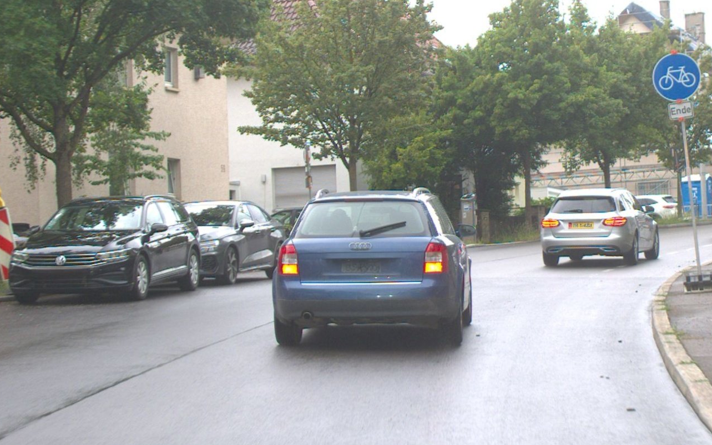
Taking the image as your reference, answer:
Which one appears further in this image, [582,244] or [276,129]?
[276,129]

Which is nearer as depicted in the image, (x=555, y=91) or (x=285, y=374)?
(x=285, y=374)

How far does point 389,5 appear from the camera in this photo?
46206mm

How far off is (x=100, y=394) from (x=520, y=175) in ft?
172

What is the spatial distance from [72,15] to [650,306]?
39.4ft

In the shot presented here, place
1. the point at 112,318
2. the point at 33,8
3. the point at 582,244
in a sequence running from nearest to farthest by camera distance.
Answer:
the point at 112,318 < the point at 33,8 < the point at 582,244

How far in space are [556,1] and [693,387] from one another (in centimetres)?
4603

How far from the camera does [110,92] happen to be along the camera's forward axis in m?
34.3

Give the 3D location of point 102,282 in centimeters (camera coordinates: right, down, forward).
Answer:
(-345, 80, 2590)

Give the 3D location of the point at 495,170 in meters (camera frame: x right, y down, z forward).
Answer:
(4.48, -1.66, 60.81)

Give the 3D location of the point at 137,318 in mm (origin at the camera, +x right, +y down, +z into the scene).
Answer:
(-2506, 1092, 21903)

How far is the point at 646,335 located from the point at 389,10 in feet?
94.2

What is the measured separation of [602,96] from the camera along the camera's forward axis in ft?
190

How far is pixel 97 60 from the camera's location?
3296 cm

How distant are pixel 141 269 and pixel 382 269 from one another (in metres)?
10.1

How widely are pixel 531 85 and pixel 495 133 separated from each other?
248cm

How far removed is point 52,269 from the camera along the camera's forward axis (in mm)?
25680

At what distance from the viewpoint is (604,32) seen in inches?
2525

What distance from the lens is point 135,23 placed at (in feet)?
105

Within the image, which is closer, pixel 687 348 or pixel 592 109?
pixel 687 348

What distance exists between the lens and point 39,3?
3046cm

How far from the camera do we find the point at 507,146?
6142cm

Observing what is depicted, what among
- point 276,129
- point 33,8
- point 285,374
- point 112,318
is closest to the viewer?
point 285,374
